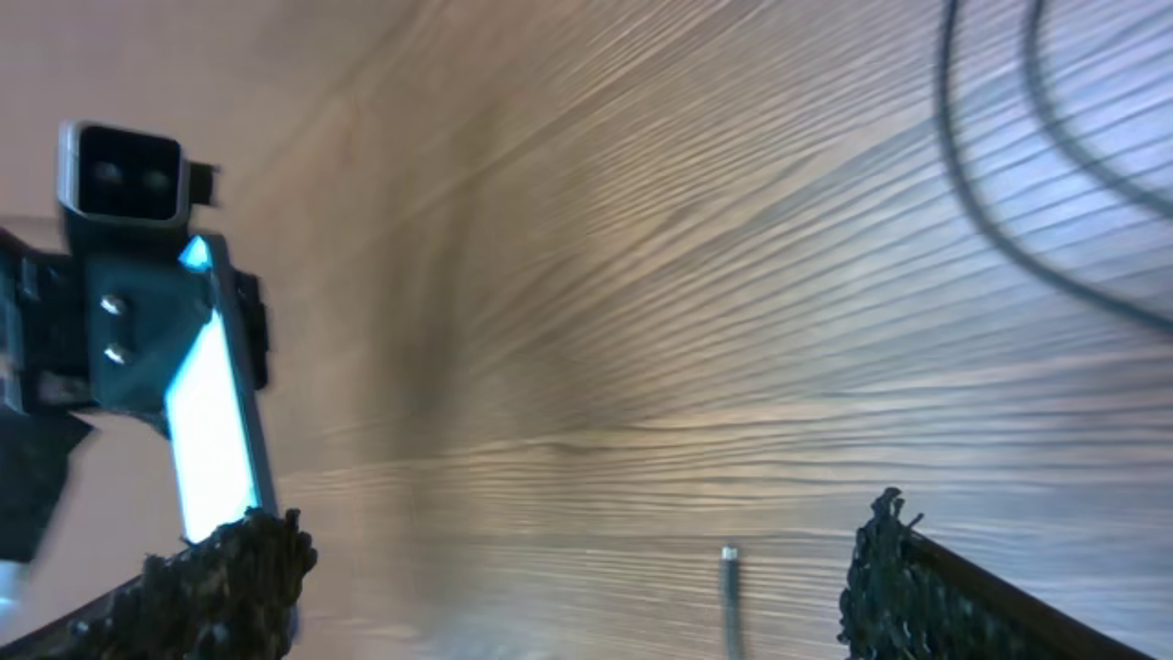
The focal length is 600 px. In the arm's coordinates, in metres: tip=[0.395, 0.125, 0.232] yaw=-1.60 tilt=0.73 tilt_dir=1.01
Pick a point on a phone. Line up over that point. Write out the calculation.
Phone: pixel (209, 396)
Where the gripper would land: (889, 370)
Offset right in the picture ≈ -0.199 m
Offset up in the picture ≈ -0.004 m
Picture right, in the arm's axes = (cos(yaw), sin(yaw)) = (cos(-1.60), sin(-1.60)) = (-0.029, -1.000)
Picture up, in the arm's axes = (-sin(yaw), cos(yaw)) = (1.000, -0.029)
Move = offset right × picture right + offset up × picture up = -0.199 × (-0.029, -1.000) + (-0.004) × (1.000, -0.029) = (0.002, 0.199) m
Target = tip + move = (0.395, 0.125) + (0.002, 0.199) = (0.397, 0.324) m
Length of the move = √(0.002² + 0.199²) = 0.199 m
Already lined up (within 0.02 m)? 0.199 ≥ 0.02, so no
